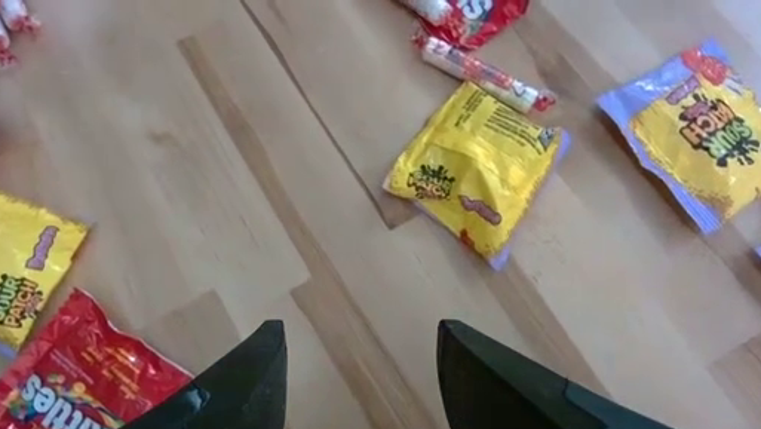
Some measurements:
Compared with the jaws, the red packet at (79, 389) is off to the left.
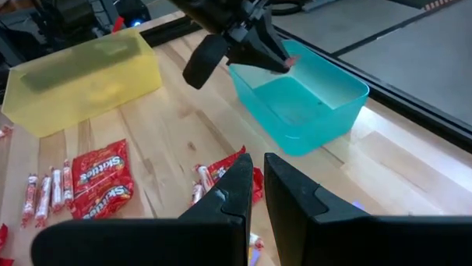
Compared with the jaws, the tray at (303, 109) is off to the right.
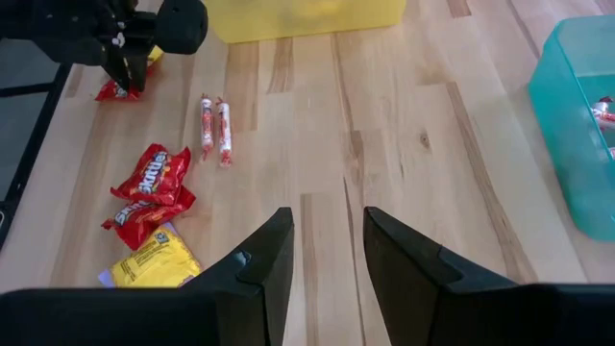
Compared with the jaws, the green tray at (586, 125) is off to the right.
